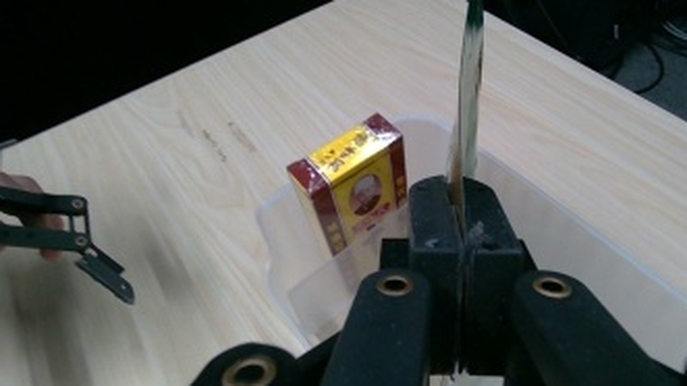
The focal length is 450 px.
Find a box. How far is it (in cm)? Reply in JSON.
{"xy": [349, 177], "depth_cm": 22.8}
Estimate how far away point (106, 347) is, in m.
0.304
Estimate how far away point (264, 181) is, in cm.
38.7
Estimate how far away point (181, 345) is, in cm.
30.2
